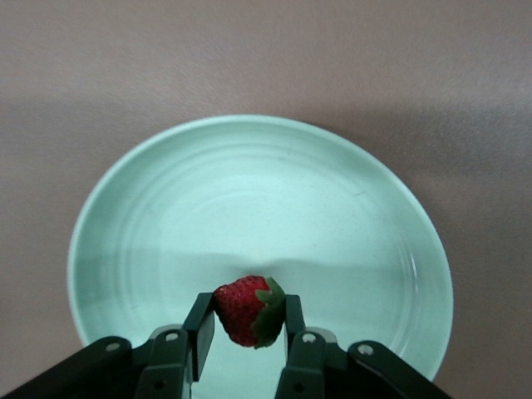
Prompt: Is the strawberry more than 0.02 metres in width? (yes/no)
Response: Yes

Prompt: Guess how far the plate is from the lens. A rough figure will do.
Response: 0.18 metres

